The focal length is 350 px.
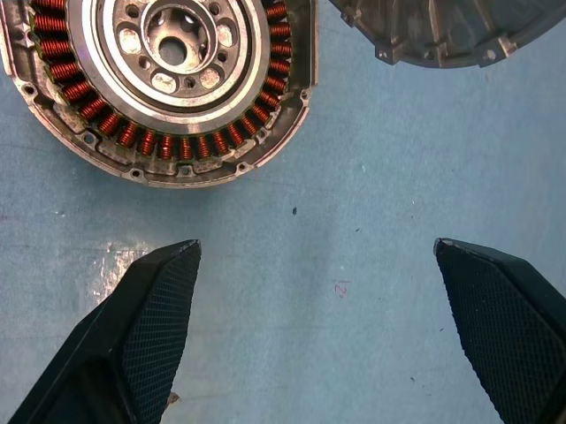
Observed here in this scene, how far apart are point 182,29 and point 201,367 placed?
14.5cm

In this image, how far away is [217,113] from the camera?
0.123m

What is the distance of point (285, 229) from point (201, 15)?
0.096 m

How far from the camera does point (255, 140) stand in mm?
133

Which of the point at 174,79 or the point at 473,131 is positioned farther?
the point at 473,131

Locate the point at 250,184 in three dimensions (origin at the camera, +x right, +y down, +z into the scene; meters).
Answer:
(-0.013, -0.013, 0.162)

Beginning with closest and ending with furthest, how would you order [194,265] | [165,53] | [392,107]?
1. [194,265]
2. [165,53]
3. [392,107]

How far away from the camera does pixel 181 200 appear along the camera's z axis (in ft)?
0.490

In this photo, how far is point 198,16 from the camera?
0.115m

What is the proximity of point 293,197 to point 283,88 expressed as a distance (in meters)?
0.056

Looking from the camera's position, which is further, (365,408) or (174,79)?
(365,408)

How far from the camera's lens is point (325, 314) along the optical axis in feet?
0.618

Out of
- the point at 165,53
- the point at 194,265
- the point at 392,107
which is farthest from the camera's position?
the point at 392,107

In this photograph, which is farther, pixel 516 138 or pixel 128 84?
pixel 516 138

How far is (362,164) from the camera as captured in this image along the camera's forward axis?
181 millimetres

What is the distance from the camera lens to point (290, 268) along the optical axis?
17.5 cm

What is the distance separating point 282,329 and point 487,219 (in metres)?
0.153

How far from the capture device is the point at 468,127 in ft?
0.673

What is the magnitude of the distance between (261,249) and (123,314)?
0.346 ft

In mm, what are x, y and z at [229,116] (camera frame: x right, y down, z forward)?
(-18, -34, 124)

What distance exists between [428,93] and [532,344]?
0.161 m

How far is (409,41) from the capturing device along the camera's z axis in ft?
0.336

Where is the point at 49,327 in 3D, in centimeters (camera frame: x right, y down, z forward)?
(-9.2, 4.6, 13.9)
